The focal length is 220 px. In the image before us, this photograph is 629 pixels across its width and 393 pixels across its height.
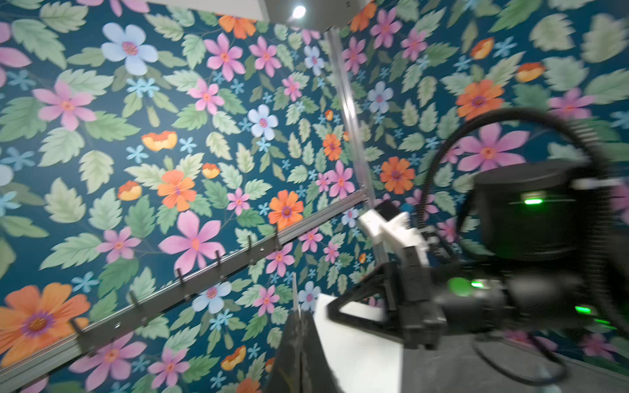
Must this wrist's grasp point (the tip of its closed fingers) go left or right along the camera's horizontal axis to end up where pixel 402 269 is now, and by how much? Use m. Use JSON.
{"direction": "right", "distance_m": 0.093}

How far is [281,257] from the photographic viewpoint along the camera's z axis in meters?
0.641

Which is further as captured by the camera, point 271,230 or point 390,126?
point 390,126

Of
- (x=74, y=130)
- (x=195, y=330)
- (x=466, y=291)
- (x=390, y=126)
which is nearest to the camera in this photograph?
(x=466, y=291)

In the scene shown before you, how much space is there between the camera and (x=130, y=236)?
0.431m

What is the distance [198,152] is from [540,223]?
0.553 meters

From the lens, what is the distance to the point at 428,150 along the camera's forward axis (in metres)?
0.663

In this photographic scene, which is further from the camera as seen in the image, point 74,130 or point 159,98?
point 159,98

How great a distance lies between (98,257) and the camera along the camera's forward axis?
0.404 metres

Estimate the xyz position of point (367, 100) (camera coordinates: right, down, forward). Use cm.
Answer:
(22.3, -32.1, 77.3)

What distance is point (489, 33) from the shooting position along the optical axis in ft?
1.626

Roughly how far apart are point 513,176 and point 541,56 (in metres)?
0.503

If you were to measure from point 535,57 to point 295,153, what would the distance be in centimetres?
57.3

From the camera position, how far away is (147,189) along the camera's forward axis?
448 millimetres

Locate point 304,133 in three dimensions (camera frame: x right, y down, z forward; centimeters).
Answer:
(0.1, -19.5, 70.4)

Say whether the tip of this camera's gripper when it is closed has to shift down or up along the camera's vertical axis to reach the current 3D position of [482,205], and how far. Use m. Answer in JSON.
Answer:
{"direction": "up", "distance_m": 0.045}

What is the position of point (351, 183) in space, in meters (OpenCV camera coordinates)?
(0.180, -0.053, 0.835)

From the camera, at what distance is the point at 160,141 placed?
0.463m

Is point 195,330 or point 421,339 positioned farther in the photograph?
point 195,330

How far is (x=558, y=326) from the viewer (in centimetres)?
16.1

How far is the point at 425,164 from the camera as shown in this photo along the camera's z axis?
681 mm

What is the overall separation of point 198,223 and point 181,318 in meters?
0.195

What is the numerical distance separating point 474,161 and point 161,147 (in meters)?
0.765

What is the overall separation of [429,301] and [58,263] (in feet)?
1.834

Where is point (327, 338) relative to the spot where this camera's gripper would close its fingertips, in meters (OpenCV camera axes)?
(0.024, 0.085, 0.131)

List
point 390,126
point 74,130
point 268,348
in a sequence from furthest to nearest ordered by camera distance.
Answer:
point 390,126, point 268,348, point 74,130

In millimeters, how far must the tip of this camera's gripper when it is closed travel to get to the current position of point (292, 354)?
26
